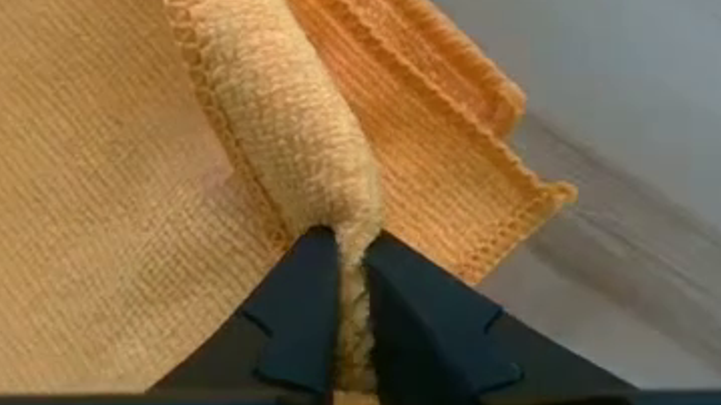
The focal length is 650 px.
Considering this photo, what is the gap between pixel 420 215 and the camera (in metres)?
0.130

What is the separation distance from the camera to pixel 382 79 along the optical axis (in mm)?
129

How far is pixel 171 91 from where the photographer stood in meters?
0.130

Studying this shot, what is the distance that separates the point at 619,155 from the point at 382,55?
57mm

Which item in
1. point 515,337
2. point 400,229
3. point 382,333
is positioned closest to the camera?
point 515,337

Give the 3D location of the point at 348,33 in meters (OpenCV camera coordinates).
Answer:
(-0.003, -0.034, 0.128)

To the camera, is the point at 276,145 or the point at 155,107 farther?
the point at 155,107

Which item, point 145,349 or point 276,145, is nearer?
point 276,145

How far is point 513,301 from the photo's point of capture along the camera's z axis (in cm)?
14.9

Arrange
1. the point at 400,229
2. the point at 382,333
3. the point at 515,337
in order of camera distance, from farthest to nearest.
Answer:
the point at 400,229, the point at 382,333, the point at 515,337

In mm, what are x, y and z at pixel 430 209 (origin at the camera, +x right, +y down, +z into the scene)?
(13, 1, 131)

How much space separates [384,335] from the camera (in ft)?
0.301

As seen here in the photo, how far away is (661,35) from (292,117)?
0.087m

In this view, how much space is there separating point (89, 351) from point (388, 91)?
82 millimetres

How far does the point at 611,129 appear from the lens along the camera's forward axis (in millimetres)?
144

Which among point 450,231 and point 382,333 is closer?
point 382,333

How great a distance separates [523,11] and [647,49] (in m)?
0.027

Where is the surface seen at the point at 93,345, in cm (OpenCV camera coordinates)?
(-5.6, 3.0, 13.3)

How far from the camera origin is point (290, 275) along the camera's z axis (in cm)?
8.4

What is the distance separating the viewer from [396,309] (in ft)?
0.279

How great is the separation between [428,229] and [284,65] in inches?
1.80

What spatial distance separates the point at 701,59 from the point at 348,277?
0.095 m

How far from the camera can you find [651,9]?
140mm
